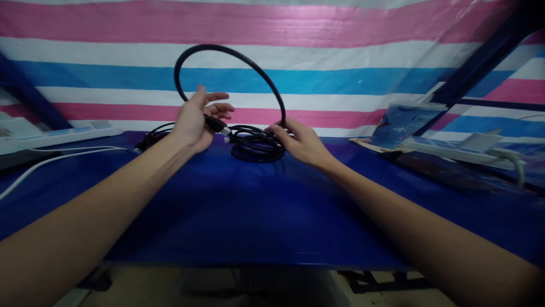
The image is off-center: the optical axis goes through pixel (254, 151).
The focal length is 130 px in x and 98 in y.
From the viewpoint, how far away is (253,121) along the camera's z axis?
53.5cm

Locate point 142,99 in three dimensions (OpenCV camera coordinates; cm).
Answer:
(-35.8, -22.2, 43.0)

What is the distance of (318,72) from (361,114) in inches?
8.42

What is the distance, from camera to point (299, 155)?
0.19m

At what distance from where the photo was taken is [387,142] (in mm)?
371

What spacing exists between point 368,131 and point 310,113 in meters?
0.27

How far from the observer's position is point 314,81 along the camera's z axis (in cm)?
36.8

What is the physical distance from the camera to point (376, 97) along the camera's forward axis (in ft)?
1.29

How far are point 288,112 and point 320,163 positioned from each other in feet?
0.99

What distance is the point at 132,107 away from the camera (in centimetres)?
43.9

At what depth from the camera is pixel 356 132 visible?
498mm

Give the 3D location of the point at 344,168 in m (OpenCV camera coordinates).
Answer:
(0.119, 0.029, 0.177)

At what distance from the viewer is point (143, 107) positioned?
1.449ft

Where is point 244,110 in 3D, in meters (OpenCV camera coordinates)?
(-0.040, -0.220, 0.533)

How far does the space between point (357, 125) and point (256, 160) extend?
396 mm

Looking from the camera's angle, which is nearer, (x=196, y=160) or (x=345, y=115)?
(x=196, y=160)

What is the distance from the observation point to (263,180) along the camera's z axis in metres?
0.32

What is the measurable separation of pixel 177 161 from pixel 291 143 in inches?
6.18

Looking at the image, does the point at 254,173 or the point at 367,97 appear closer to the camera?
the point at 254,173

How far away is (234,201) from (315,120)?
39.4 centimetres
